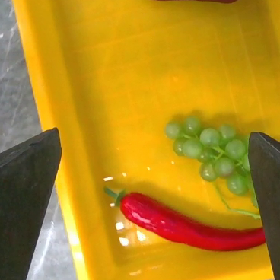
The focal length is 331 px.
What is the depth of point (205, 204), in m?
0.335
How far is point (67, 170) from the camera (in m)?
0.285
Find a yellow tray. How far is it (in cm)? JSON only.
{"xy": [90, 68], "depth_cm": 34.5}
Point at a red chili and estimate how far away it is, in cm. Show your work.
Pixel: (181, 224)
Endpoints: (120, 207), (257, 246)
Size in pixels = √((257 - 120)² + (246 - 207)²) = 142 px
True size ≈ 13.1 cm
Depth = focal length · true size / size in pixels = 331 · 13.1 / 142 = 30.5 cm
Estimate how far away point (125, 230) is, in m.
0.337
